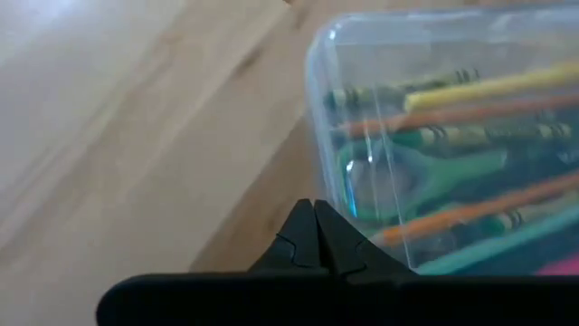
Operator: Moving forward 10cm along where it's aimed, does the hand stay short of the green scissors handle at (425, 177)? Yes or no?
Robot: no
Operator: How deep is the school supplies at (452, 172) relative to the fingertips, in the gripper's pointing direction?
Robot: 57mm
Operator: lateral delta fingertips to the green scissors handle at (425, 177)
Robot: 63mm to the right
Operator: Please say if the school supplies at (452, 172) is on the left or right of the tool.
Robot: right
